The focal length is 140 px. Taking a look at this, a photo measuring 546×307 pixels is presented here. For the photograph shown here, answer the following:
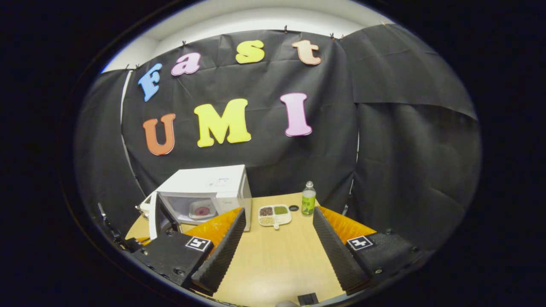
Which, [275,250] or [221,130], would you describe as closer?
[275,250]

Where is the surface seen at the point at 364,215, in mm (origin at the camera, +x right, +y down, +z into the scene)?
(703, 520, 806)

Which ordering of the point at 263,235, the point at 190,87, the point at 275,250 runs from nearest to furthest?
the point at 275,250
the point at 263,235
the point at 190,87

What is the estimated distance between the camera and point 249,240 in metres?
0.47

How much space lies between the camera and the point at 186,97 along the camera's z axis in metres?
0.68

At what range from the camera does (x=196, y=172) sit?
2.142 ft

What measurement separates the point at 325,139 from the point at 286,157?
295mm

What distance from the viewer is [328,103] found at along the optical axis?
79.2cm

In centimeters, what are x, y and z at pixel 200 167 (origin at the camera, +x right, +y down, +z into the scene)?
(-51.1, 8.4, 83.8)

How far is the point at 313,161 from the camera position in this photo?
2.969ft

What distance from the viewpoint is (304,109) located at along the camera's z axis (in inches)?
31.38

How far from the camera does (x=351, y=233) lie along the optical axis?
0.08 m

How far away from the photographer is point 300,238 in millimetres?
472

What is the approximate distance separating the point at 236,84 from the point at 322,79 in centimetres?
56.0

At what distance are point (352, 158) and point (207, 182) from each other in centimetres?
94.4

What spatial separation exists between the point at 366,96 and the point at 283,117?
0.58m

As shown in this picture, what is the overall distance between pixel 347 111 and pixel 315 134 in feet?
0.98

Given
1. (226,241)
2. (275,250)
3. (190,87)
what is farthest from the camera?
(190,87)

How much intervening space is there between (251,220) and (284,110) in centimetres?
73.0

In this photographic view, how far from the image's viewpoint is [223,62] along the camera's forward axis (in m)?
0.65

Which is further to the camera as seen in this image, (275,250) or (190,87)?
(190,87)

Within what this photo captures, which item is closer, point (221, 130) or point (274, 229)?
point (274, 229)

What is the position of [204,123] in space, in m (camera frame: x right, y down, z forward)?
(-0.448, -0.242, 0.775)
